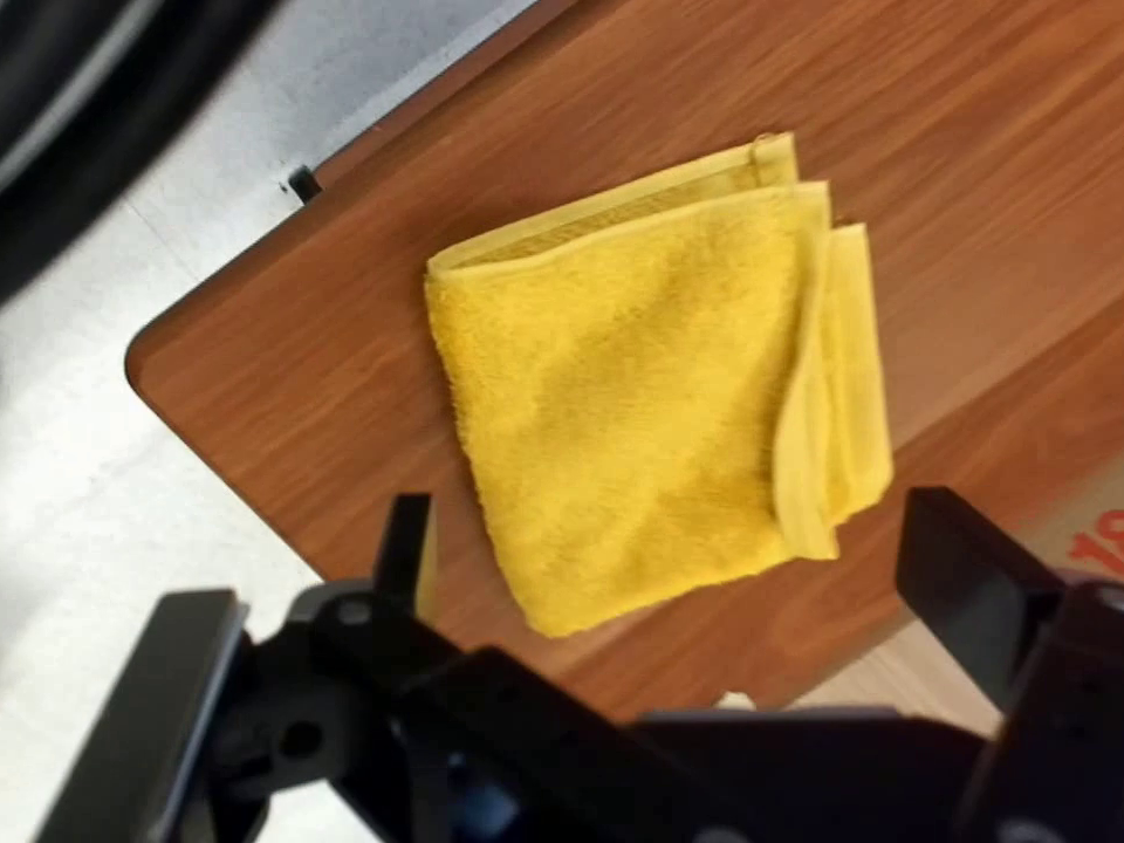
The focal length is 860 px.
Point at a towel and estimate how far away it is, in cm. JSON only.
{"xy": [639, 399], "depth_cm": 34.3}
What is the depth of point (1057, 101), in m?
0.351
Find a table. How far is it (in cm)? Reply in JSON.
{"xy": [1002, 153], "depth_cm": 35.3}
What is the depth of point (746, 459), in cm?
36.2
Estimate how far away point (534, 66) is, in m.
0.302
